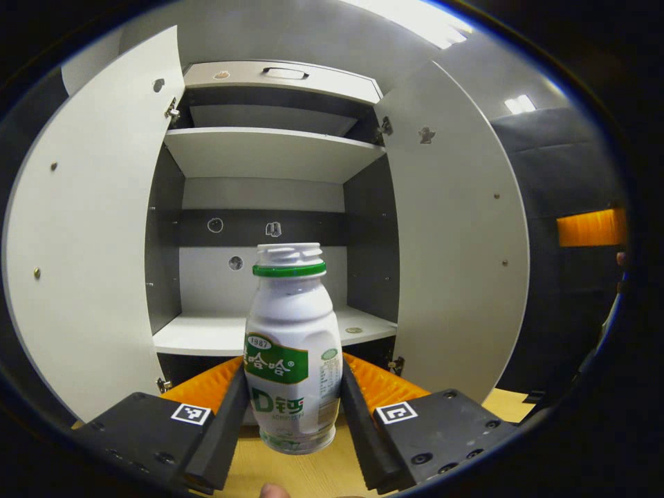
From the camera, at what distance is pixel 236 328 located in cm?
42.1

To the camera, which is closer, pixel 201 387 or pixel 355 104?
pixel 201 387

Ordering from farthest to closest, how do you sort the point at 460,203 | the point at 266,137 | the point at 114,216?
the point at 266,137
the point at 460,203
the point at 114,216

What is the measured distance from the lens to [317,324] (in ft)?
0.328

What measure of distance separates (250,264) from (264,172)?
0.313 meters

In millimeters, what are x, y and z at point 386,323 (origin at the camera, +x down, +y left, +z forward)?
(192, -131, 477)

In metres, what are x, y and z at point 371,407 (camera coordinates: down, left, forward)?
(0.079, -0.022, 0.074)

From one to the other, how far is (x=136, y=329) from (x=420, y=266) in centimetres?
48.8

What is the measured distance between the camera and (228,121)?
494 mm

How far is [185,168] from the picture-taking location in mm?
470

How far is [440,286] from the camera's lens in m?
0.346

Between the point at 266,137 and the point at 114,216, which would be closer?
the point at 114,216

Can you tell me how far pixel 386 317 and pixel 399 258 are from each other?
16.5 cm

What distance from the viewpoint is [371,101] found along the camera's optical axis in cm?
46.7

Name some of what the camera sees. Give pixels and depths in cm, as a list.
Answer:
- bottle [292, 345]: 9.2 cm
- cabinet [273, 155]: 49.0 cm

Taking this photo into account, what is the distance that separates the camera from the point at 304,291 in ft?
0.336

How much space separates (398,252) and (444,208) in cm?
16.4

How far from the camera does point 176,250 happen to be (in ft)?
1.585
